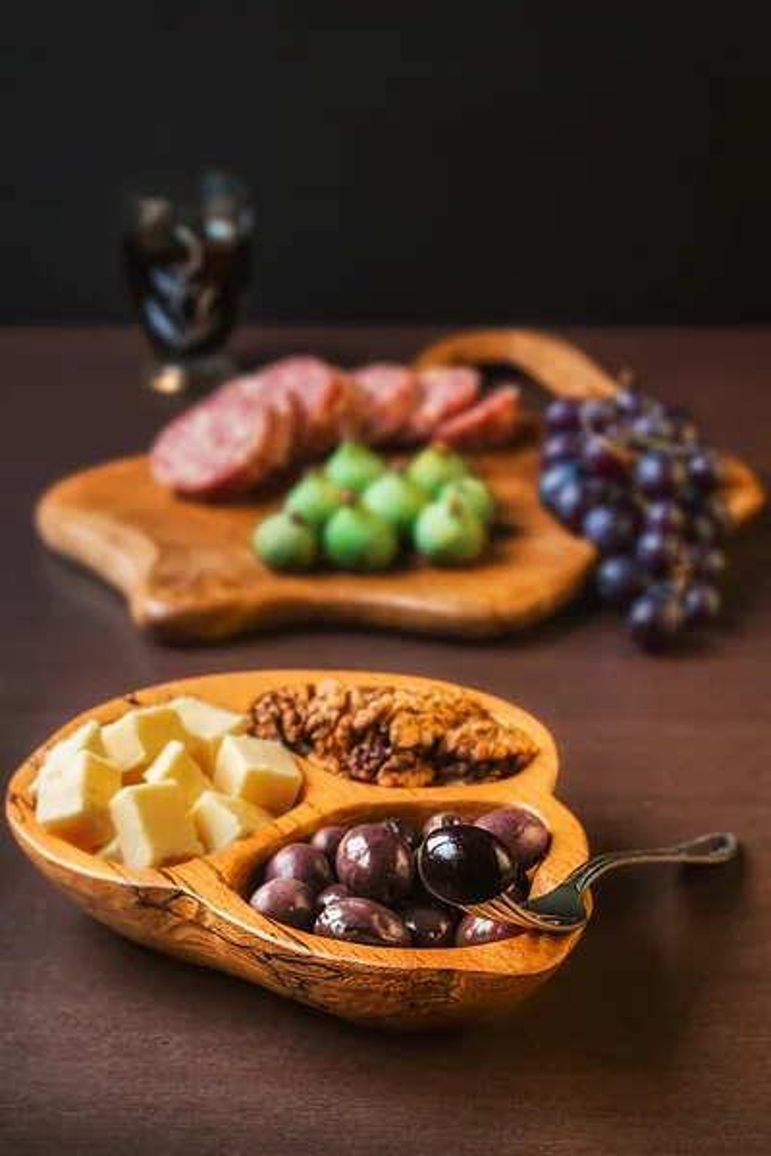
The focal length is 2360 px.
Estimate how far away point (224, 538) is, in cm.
97.5
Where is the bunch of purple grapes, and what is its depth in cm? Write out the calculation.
Location: (640, 507)
Edges: (594, 399), (691, 625)
Apparent size = √((691 − 594)² + (625 − 399)²) = 246 px
Actual size ≈ 10.1 cm
Distance from the camera = focal length × actual size ÷ apparent size = 2360 × 10.1 ÷ 246 = 96.9 cm
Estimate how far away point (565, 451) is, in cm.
100.1
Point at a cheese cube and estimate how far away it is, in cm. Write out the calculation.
Location: (78, 800)
Edges: (74, 842), (85, 752)
Apparent size = √((85 − 74)² + (842 − 752)²) = 91 px
Actual size ≈ 2.7 cm
Distance from the camera = focal length × actual size ÷ apparent size = 2360 × 2.7 ÷ 91 = 70.0 cm
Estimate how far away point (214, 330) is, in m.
1.18
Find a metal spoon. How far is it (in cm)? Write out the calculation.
Location: (577, 881)
Edges: (442, 900), (735, 850)
Apparent size = √((735 − 442)² + (900 − 850)²) = 297 px
Actual size ≈ 8.5 cm
Distance from the camera = focal length × actual size ÷ apparent size = 2360 × 8.5 ÷ 297 = 67.5 cm
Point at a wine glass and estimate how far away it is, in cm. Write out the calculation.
Location: (189, 278)
Edges: (182, 390), (205, 174)
Apparent size = √((205 − 182)² + (390 − 174)²) = 217 px
Actual size ≈ 10.7 cm
Distance from the camera = focal length × actual size ÷ apparent size = 2360 × 10.7 ÷ 217 = 116.4 cm
